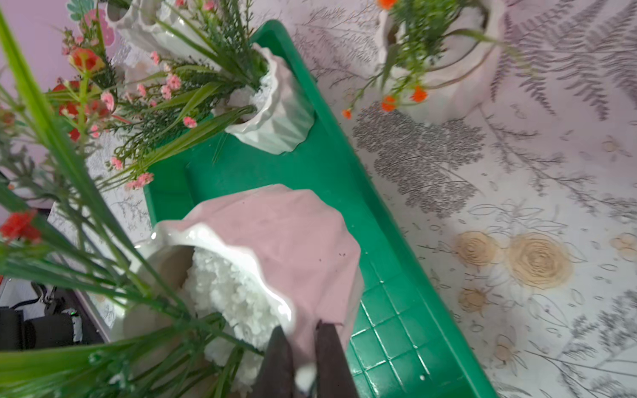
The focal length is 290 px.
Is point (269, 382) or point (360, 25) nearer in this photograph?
point (269, 382)

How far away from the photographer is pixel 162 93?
215mm

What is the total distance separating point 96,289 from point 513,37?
337 millimetres

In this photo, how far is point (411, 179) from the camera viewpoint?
278 millimetres

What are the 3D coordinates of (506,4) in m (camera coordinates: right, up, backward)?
(0.169, 0.165, -0.260)

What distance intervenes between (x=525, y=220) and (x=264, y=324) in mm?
227

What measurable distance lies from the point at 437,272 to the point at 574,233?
0.329 feet

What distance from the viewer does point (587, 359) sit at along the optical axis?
217mm

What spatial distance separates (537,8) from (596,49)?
0.183 feet

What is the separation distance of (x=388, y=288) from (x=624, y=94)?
227 millimetres

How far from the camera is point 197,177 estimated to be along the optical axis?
0.394m

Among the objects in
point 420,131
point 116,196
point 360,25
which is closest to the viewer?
point 420,131

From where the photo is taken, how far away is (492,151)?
0.830ft

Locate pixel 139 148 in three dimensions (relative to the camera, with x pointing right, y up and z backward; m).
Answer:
(-0.141, 0.037, -0.214)

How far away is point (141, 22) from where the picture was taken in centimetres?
36.8

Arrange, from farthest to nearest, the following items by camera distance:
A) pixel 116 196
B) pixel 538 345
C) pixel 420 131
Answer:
pixel 116 196 → pixel 420 131 → pixel 538 345

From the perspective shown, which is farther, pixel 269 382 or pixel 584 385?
pixel 584 385

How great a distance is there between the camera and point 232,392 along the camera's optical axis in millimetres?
109

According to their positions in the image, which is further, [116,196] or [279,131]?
[116,196]

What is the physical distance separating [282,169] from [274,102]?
0.090m

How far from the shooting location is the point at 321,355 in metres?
0.081

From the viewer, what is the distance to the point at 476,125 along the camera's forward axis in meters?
0.260

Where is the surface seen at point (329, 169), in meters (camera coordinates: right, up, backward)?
(0.011, 0.031, -0.313)
